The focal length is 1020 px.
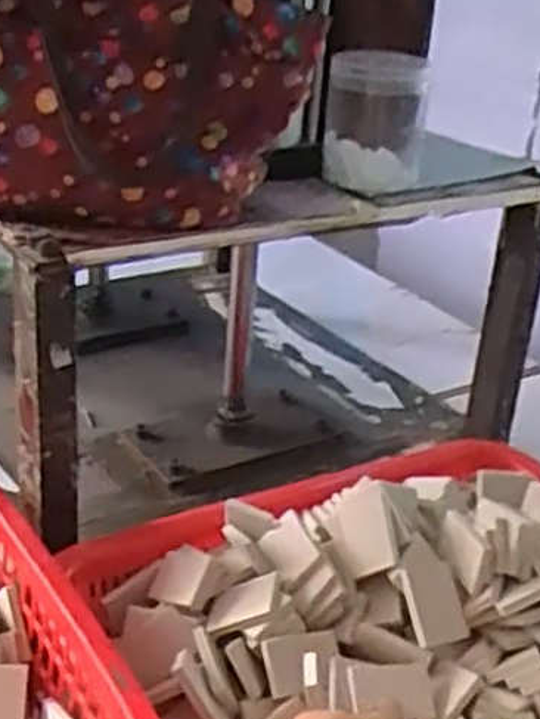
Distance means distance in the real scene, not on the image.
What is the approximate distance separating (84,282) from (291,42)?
67.3 cm

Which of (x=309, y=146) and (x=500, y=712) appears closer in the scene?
(x=500, y=712)

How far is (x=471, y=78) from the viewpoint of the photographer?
1.388 metres

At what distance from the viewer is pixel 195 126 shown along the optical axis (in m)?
0.719

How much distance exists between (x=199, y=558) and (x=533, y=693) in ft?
0.812

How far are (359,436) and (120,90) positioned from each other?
1.521ft

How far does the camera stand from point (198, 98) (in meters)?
0.707

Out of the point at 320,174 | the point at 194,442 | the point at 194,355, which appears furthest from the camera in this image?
the point at 194,355

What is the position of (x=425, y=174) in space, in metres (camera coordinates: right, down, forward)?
(0.135, -0.160, 0.887)

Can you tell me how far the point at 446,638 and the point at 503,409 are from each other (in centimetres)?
36.6

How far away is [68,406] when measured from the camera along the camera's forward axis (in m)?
0.730

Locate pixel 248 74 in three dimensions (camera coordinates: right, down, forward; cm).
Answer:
(-1.5, -19.8, 71.2)

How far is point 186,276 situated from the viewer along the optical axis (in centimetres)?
137.3

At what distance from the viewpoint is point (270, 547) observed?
751 mm

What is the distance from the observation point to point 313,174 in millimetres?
873

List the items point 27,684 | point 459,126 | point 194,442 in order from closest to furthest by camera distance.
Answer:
1. point 27,684
2. point 194,442
3. point 459,126

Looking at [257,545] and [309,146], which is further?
[309,146]

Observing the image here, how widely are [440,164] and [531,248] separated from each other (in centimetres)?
11.7

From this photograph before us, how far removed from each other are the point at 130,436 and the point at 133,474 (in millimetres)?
59

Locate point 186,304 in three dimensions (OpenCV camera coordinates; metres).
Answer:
(-0.105, -0.068, 1.275)

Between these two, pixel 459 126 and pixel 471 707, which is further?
pixel 459 126

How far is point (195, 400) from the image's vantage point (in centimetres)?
106.3

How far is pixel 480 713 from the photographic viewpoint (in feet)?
2.217
